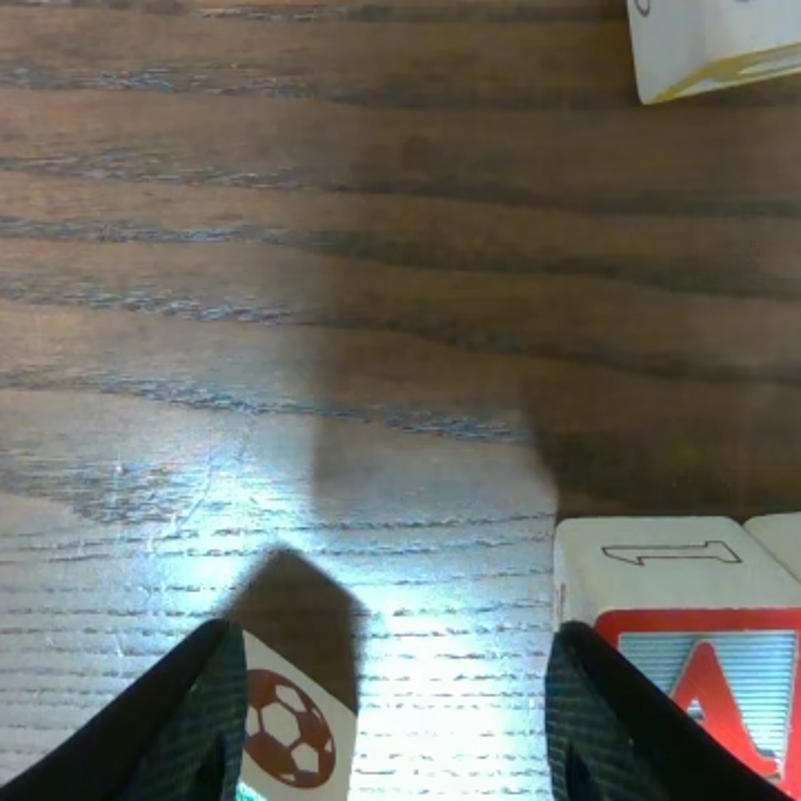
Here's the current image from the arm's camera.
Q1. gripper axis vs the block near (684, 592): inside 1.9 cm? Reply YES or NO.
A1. NO

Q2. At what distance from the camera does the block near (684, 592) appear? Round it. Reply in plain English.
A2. 9 cm, roughly.

